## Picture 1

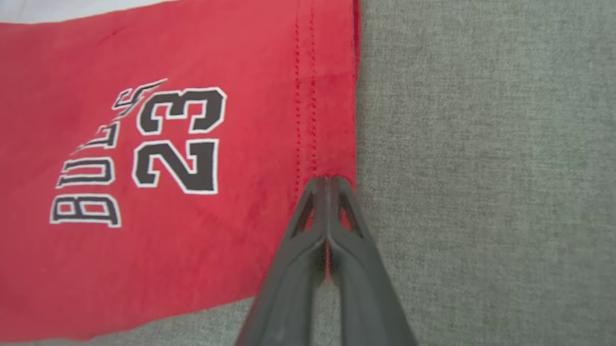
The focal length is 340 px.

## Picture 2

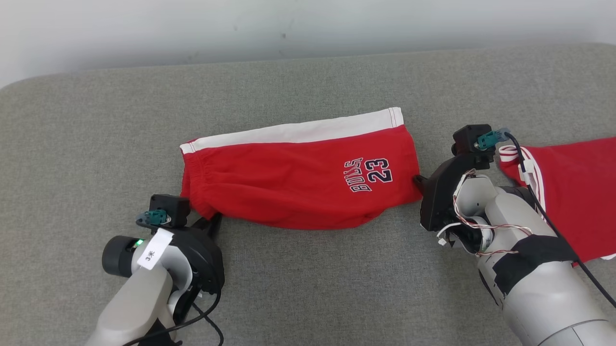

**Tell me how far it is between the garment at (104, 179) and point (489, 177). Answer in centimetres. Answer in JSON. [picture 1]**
{"estimate_cm": 12.2}

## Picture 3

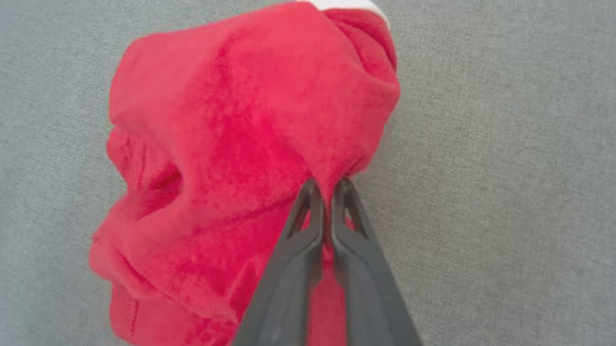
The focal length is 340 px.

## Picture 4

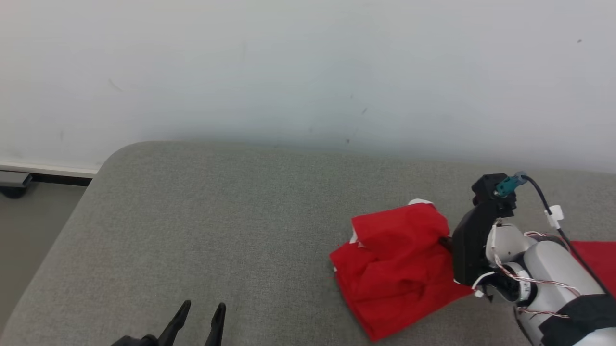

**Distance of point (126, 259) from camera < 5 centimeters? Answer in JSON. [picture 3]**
{"estimate": false}

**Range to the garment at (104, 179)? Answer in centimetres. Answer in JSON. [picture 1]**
{"estimate_cm": 11.5}

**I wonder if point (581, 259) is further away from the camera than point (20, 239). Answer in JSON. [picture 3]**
{"estimate": false}

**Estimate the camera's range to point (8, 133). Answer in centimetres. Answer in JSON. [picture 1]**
{"estimate_cm": 14.5}

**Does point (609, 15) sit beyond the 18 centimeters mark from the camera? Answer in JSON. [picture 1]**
{"estimate": false}

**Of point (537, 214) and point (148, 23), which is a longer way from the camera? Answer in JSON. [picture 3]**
{"estimate": "point (148, 23)"}

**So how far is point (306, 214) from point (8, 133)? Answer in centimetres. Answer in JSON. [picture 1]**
{"estimate_cm": 13.8}

